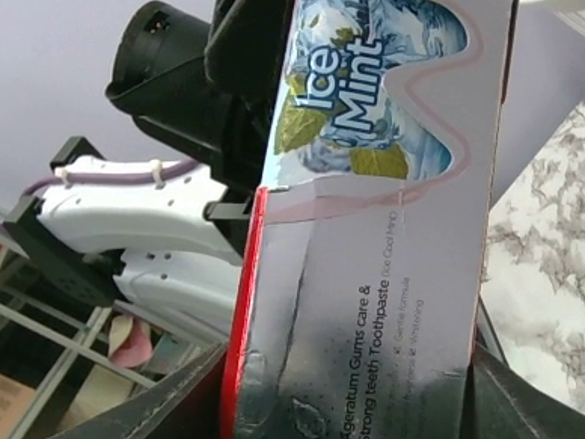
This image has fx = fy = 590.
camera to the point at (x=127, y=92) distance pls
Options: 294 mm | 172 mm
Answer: 294 mm
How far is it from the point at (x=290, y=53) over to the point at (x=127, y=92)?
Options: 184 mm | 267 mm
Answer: 184 mm
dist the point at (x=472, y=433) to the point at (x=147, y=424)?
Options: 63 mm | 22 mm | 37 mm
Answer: 63 mm
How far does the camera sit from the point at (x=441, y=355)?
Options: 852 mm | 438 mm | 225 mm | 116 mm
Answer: 116 mm
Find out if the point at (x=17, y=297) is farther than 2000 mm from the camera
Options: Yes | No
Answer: Yes
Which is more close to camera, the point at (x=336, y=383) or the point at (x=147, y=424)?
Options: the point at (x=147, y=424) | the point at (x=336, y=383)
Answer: the point at (x=147, y=424)
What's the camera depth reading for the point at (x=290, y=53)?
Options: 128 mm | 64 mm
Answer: 128 mm
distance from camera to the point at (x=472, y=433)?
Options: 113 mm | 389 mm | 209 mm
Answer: 113 mm
